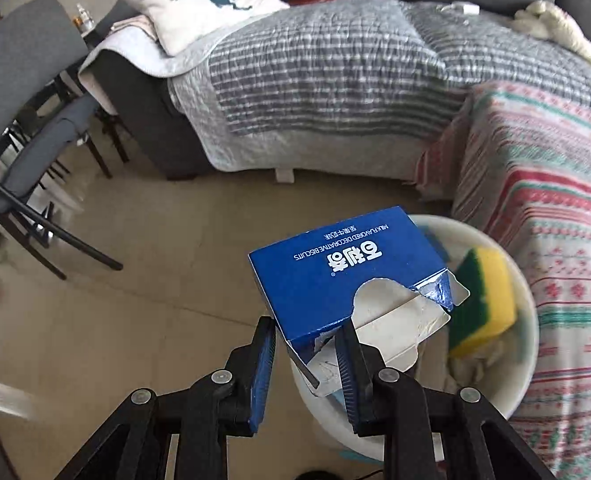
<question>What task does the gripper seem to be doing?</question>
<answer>It seems to be putting a torn package into a round white container or taking it out.</answer>
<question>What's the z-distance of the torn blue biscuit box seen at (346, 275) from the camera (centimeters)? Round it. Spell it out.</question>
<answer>Eleven centimetres</answer>
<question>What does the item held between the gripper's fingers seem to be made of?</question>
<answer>It seems to be made of thin cardboard.</answer>
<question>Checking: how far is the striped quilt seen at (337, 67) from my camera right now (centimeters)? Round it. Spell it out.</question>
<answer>Thirty-eight centimetres</answer>
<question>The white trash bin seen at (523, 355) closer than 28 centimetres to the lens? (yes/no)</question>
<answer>Yes</answer>
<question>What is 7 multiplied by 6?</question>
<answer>42</answer>
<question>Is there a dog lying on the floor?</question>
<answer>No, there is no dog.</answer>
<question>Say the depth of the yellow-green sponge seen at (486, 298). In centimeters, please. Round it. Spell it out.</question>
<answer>Fourteen centimetres</answer>
